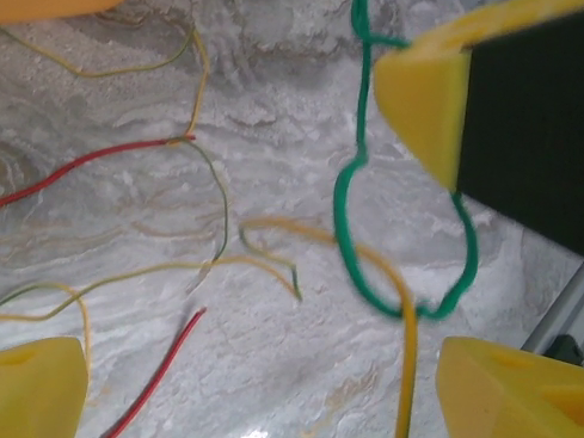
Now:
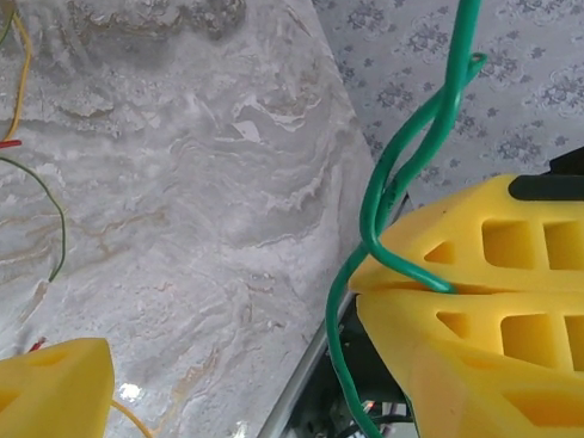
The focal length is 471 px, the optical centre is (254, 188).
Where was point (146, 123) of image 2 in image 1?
[305, 135]
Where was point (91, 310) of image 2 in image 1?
[249, 297]
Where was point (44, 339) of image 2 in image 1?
[205, 312]
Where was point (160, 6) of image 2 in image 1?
[319, 37]
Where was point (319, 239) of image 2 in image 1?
[498, 273]
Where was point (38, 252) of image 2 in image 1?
[205, 235]
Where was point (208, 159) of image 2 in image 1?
[367, 174]
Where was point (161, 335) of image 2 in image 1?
[317, 337]
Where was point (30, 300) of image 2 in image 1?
[196, 275]
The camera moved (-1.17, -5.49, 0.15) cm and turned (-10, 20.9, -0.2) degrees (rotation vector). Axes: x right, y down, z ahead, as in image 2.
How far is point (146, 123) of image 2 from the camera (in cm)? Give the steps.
Same point in image 1: (305, 135)
Lens distortion: small
Without the rotation = (305, 135) rotated by (10, -20.9, 0.2) degrees = (129, 45)
Parallax in y = 45 - 123 = -78 px
Pixels from centre = 45 - 188 = -143 px
Depth = (focal length * move down - pixels from centre * move ahead) / parallax = (471 * (-5.49) - (-143) * 0.15) / (-78) = (-2585.79 - (-21.45)) / (-78) = -2564.34 / (-78) = 32.9 cm
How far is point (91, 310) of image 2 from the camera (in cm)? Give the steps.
Same point in image 1: (249, 297)
Lens distortion: small
Without the rotation = (249, 297) rotated by (10, -20.9, 0.2) degrees = (70, 217)
Parallax in y = 217 - 310 = -93 px
Pixels from centre = 217 - 188 = 29 px
Depth = (focal length * move down - pixels from centre * move ahead) / parallax = (471 * (-5.49) - 29 * 0.15) / (-93) = (-2585.79 - 4.35) / (-93) = -2590.14 / (-93) = 27.9 cm
